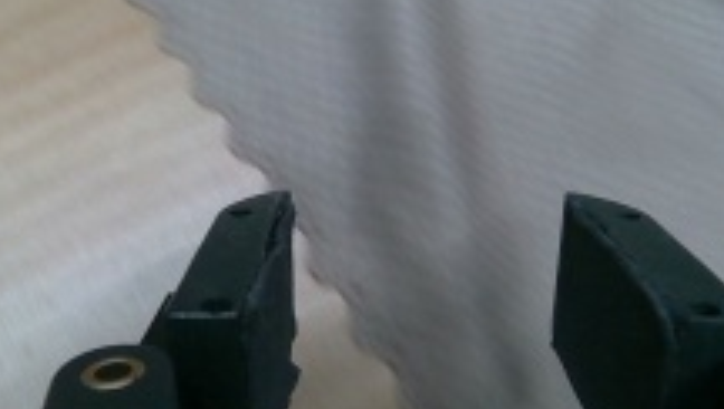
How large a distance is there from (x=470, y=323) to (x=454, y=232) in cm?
1.6

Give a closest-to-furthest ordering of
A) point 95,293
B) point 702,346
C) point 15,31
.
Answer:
point 702,346
point 95,293
point 15,31

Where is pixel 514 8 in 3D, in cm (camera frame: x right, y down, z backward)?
(3.1, -4.1, -15.1)

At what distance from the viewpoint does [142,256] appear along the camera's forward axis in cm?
12.3

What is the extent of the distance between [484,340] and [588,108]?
0.05 m

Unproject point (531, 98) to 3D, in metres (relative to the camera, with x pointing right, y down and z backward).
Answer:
(0.033, -0.020, -0.142)

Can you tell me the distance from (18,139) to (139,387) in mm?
82

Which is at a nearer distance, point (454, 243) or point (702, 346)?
point (702, 346)

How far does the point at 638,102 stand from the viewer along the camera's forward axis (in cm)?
14.3

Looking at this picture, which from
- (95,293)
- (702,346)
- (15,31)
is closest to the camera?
(702,346)

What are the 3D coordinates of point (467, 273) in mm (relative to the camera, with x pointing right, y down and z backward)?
(18, 12, -126)

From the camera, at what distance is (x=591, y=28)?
0.492 feet

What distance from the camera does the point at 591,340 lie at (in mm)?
88

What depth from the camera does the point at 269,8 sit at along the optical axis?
14.6 centimetres

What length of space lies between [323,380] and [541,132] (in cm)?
6.2

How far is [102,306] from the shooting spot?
0.12 m

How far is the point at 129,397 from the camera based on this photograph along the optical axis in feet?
0.21

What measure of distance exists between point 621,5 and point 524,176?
0.155ft

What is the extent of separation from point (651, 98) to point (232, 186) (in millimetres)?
83

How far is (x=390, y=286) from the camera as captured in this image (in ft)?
0.41

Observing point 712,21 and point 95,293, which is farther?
point 712,21

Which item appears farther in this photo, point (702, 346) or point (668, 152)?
point (668, 152)

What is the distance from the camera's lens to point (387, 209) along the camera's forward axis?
130 mm
